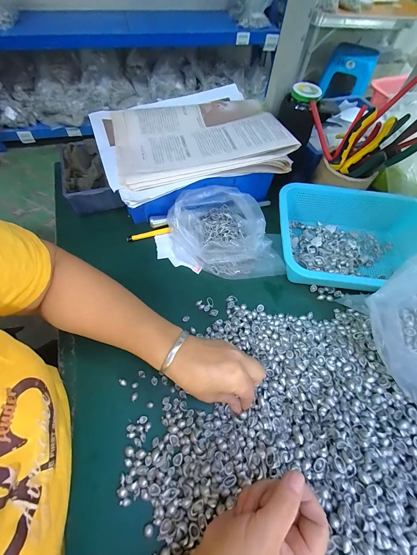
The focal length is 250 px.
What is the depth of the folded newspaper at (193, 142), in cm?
42.7
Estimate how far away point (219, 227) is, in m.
0.38
